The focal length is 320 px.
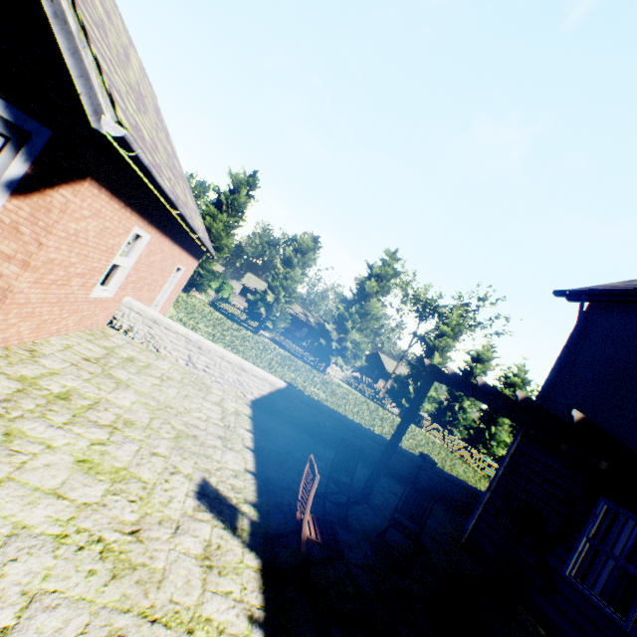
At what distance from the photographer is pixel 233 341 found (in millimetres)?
16688

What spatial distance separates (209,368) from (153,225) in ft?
12.2

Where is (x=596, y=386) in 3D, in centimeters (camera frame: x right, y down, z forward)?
(610, 149, 698)

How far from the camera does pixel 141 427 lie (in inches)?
178

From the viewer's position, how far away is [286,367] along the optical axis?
1878 cm

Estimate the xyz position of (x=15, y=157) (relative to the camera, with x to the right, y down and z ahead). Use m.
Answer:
(-3.74, -1.99, 3.93)

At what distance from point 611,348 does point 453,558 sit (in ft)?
18.7

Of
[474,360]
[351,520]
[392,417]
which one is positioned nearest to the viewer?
[351,520]

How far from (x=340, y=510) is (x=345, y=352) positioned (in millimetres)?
22570

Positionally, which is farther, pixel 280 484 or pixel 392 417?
pixel 392 417

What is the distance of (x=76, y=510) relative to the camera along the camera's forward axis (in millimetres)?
2762

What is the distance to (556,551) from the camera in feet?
19.9

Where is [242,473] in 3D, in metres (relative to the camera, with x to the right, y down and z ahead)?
(-1.17, 2.37, 4.88)

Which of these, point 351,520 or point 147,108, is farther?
point 147,108

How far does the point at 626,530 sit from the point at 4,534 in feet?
28.5

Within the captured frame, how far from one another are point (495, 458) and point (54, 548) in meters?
46.0

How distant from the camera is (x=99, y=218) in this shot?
479cm

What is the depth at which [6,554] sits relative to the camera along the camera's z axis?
7.11ft

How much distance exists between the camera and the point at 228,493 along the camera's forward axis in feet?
13.8

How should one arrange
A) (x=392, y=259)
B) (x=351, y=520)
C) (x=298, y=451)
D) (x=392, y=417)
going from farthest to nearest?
(x=392, y=259) > (x=392, y=417) > (x=298, y=451) > (x=351, y=520)

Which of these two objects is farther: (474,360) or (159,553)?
(474,360)

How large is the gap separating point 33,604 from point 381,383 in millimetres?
57071

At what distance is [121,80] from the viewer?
4.78 metres
